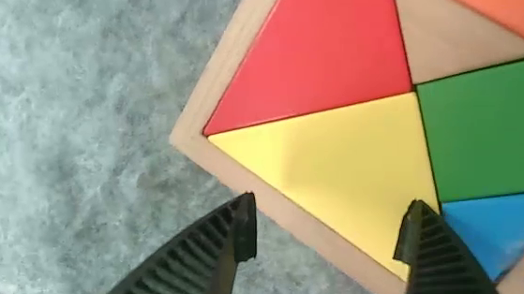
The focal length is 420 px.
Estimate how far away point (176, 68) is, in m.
0.17
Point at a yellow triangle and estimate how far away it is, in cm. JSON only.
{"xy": [340, 164], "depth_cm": 14.2}
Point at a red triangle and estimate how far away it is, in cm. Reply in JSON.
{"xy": [326, 39], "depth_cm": 13.7}
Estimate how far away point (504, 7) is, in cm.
12.0
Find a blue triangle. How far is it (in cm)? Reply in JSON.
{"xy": [504, 220], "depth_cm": 12.6}
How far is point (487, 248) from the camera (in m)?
0.13
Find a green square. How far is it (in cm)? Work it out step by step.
Location: (500, 127)
Endpoints: (487, 68), (508, 193)
Size in the image = √((508 − 487)² + (193 − 68)²) = 127 px
Physical size ≈ 3.7 cm
Distance = focal length × physical size / size in the image = 420 × 3.7 / 127 = 12.2 cm
